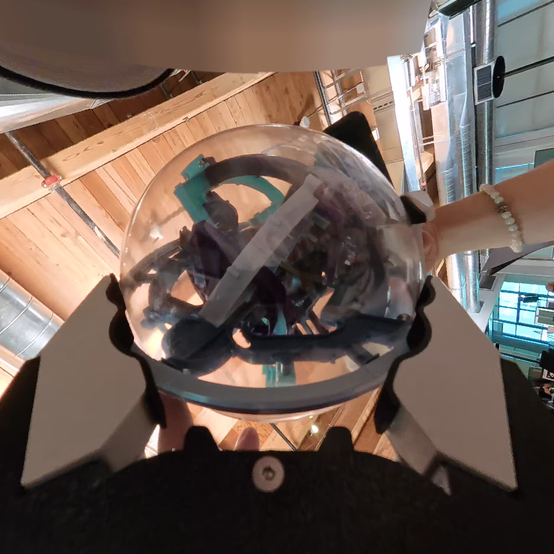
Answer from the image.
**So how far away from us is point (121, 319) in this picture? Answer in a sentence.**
Its depth is about 3.6 in.

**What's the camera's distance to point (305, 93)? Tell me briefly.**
About 131.9 in from the camera.

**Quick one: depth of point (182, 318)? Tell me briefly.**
Looks like 4.1 in.

